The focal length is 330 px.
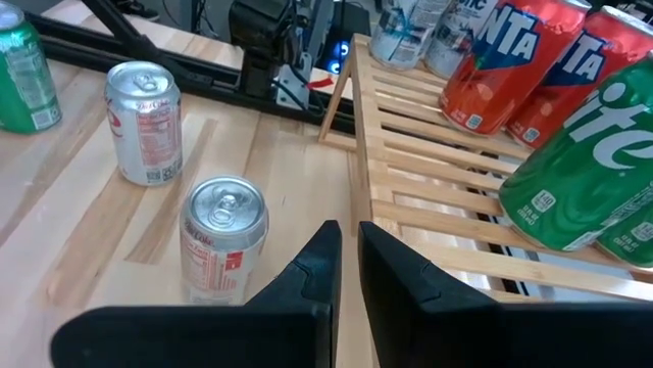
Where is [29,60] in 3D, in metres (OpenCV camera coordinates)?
(-0.288, -0.117, 0.321)

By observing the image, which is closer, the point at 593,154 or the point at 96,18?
the point at 593,154

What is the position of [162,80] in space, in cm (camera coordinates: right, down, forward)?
(-15.3, -9.5, 31.2)

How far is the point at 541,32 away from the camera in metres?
0.24

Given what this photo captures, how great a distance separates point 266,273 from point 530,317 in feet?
1.07

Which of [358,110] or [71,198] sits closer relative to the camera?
[358,110]

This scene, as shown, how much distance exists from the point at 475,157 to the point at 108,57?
50.7 cm

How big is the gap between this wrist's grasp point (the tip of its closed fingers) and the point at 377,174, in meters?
0.13

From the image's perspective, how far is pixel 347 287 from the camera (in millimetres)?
356

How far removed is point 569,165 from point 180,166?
36.3 centimetres

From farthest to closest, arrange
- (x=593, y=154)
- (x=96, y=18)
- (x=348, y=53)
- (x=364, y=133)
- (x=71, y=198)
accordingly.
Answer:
(x=96, y=18) > (x=348, y=53) > (x=71, y=198) > (x=364, y=133) > (x=593, y=154)

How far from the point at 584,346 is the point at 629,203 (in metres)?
0.21

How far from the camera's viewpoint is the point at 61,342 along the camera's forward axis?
0.04m

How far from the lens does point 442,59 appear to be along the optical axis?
1.219 feet

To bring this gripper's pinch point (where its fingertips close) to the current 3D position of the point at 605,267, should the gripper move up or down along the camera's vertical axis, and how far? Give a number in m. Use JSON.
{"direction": "down", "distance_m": 0.045}

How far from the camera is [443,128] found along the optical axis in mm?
307

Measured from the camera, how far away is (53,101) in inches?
14.46

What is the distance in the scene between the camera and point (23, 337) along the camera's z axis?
0.25 metres

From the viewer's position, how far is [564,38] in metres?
0.24

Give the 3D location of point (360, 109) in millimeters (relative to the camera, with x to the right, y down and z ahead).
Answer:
(32, -63, 295)

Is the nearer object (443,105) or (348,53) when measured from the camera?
(443,105)

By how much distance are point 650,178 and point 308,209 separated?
31.0 cm

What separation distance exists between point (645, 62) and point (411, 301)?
0.667 ft

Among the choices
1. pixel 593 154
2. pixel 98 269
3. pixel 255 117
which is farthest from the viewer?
pixel 255 117

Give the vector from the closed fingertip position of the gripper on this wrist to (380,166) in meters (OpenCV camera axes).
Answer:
(0.030, -0.029, 0.134)

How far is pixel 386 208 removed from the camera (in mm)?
216

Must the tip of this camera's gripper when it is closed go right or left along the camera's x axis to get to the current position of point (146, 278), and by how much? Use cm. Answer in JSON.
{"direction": "left", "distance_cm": 17.4}
